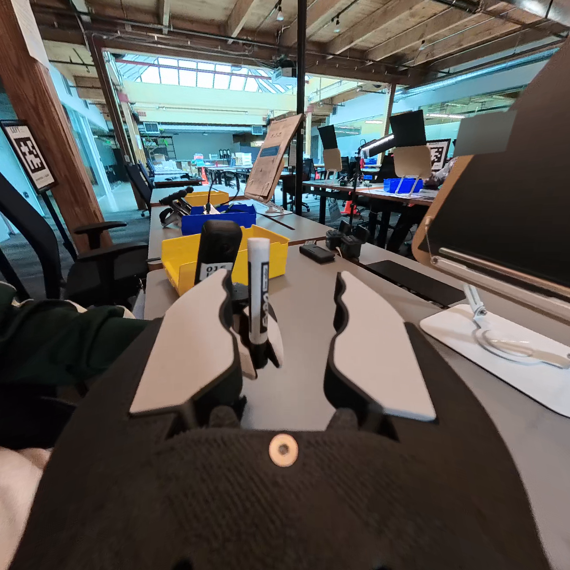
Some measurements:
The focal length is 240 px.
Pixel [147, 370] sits 7 cm from the camera.
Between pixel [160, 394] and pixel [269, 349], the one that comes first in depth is pixel [160, 394].
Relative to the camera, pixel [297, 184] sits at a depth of 173 cm.
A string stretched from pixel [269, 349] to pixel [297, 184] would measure 170 cm.
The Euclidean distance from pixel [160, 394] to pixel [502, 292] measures 40 cm.
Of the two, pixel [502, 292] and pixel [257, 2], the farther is pixel [257, 2].
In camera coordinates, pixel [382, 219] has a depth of 257 cm.
